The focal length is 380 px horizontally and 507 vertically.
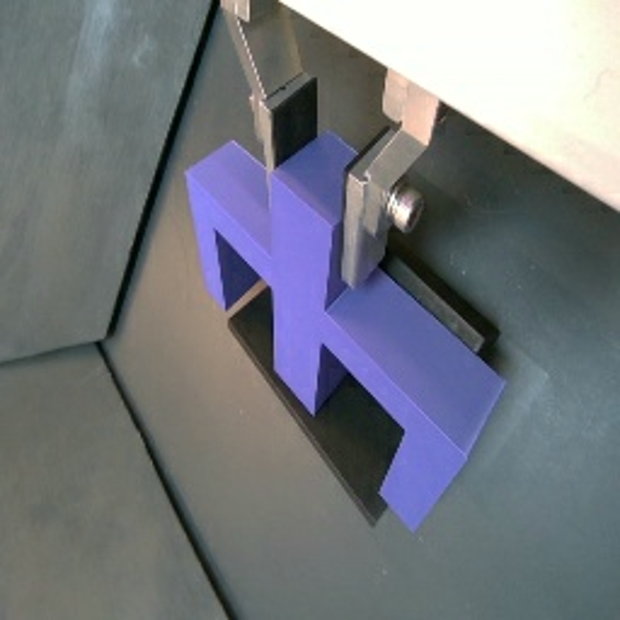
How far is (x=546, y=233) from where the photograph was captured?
170mm

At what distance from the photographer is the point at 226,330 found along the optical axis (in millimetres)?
285

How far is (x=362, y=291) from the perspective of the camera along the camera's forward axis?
0.153 m

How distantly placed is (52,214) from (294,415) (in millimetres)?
266

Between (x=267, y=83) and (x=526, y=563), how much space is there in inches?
7.56

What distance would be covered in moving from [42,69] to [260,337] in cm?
24.3

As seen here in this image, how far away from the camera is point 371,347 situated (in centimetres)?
14.1

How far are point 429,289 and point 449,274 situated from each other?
49 millimetres

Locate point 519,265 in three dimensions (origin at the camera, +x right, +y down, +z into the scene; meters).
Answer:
(0.102, -0.016, 0.176)

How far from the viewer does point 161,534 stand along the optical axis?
11.83 inches

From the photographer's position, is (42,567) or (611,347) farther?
(42,567)

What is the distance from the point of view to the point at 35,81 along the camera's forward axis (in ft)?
0.963

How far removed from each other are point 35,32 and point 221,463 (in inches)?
11.15

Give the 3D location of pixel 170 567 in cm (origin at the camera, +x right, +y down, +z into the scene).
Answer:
(-10.2, 15.0, 29.0)

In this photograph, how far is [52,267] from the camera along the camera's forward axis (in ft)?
1.112

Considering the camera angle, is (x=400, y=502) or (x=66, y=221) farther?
(x=66, y=221)

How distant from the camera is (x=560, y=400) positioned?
167 millimetres

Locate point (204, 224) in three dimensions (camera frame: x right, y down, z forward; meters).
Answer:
(-0.051, -0.033, 0.195)

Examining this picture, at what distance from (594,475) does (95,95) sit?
0.368 m

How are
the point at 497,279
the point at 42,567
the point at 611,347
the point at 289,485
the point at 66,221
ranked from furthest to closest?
the point at 66,221
the point at 42,567
the point at 289,485
the point at 497,279
the point at 611,347

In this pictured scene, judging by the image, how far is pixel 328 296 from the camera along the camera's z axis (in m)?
0.145

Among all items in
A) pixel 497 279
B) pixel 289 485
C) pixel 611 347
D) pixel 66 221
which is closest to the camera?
pixel 611 347
